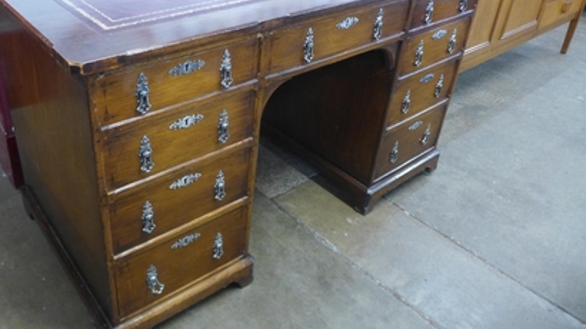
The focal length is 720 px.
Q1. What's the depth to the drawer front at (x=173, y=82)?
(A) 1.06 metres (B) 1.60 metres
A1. (B)

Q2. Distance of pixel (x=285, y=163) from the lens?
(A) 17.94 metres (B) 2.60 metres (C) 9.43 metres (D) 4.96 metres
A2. (B)

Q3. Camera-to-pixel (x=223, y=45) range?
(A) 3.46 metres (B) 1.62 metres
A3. (B)

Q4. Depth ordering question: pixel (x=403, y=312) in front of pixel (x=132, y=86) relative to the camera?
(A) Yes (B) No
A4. (B)

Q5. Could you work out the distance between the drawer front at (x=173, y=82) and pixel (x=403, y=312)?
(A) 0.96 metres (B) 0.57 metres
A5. (A)

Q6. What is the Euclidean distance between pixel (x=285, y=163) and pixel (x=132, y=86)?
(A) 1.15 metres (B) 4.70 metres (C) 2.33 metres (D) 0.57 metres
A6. (A)

